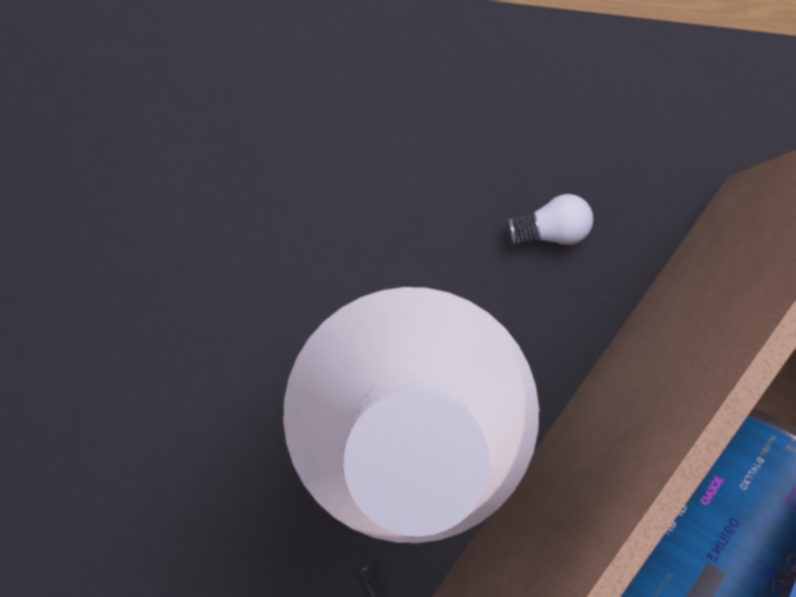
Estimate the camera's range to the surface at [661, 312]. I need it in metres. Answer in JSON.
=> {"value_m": 0.495}
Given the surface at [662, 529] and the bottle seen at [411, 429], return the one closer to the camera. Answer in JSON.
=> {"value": "bottle seen at [411, 429]"}
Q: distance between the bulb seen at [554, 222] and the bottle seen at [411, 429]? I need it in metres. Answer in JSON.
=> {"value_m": 0.296}
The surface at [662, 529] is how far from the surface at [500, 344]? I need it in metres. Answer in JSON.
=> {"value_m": 0.069}
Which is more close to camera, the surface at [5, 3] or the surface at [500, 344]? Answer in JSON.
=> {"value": "surface at [500, 344]"}
